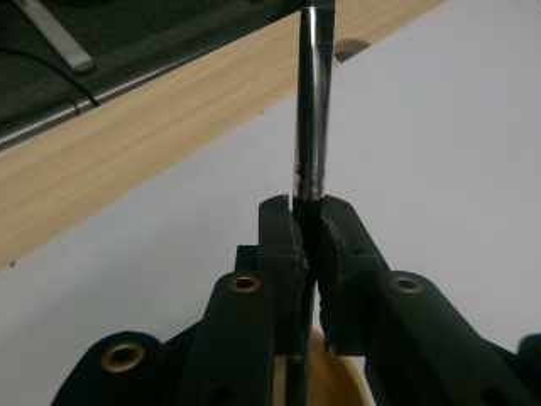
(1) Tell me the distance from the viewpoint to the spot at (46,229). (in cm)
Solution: Its depth is about 25.5 cm.
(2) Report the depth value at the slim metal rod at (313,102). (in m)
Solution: Depth: 0.090 m.
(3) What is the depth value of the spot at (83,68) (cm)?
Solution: About 115.3 cm.
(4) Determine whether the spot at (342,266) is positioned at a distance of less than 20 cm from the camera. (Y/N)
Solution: Y
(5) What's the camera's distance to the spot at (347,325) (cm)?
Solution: Estimated at 8.2 cm.
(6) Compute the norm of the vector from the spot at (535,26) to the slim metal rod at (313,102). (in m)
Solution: It's about 0.456 m.
